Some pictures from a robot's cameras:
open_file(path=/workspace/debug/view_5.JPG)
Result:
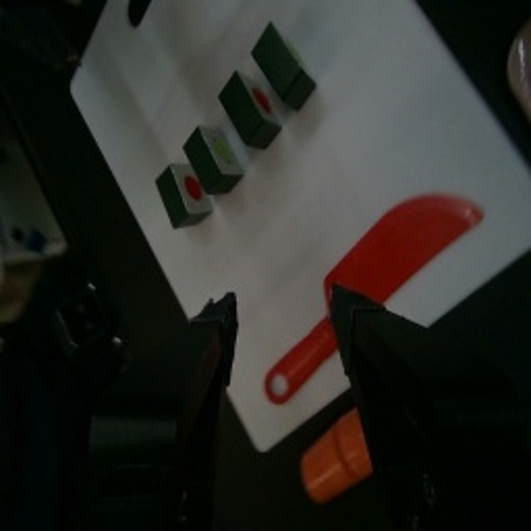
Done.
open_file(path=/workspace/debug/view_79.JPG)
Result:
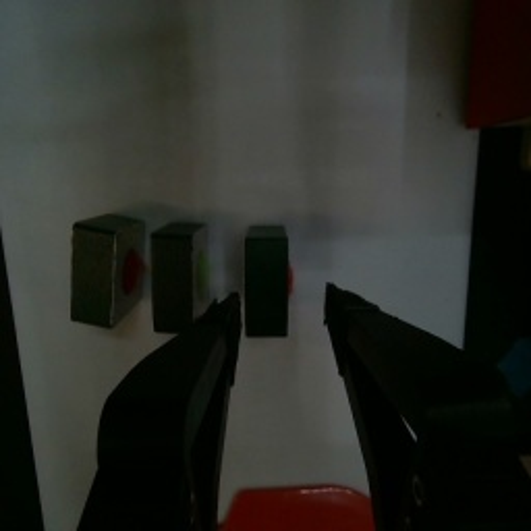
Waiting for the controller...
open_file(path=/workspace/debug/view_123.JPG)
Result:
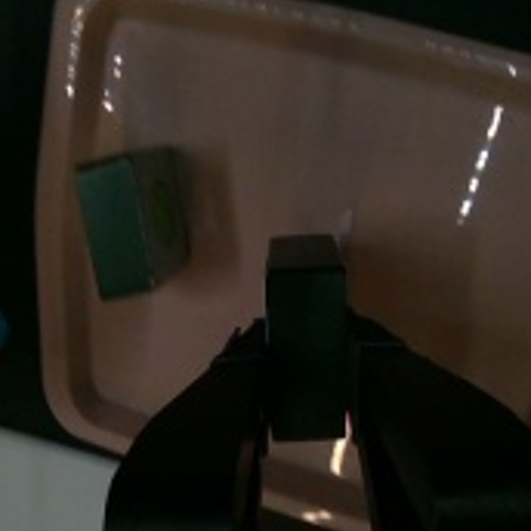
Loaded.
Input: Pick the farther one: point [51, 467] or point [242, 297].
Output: point [51, 467]
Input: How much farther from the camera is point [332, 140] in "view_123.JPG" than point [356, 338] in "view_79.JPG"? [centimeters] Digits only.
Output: 7.5
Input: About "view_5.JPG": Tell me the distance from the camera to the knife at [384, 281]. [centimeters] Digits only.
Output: 24.7
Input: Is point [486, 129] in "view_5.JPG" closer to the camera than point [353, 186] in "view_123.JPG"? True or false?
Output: False.
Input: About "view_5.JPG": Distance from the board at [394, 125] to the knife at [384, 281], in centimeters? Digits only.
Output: 8.6
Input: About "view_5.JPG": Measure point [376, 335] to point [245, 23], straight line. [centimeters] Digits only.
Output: 23.8
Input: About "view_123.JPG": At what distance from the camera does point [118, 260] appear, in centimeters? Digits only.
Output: 17.2
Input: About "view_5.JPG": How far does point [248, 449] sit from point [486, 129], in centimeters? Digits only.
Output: 27.9
